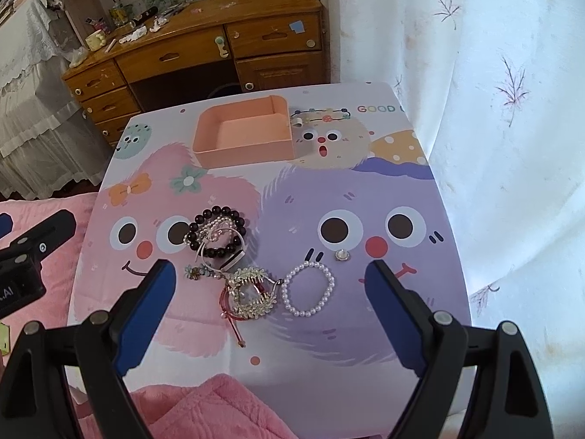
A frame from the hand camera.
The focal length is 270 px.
Toward the empty pink tray near 243,150, does the silver leaf hair clip need to move up or down in the image?
up
Along the camera's axes, how far is it from the small stud near 342,255 to the silver leaf hair clip near 252,292 in each of left/right, up/down and forward/back? [inches] Count left and down and forward as positive.
4.9, 2.0, -0.2
If the robot picked up the empty pink tray near 243,150, would it need to carry it left or right to reach the small stud?
right
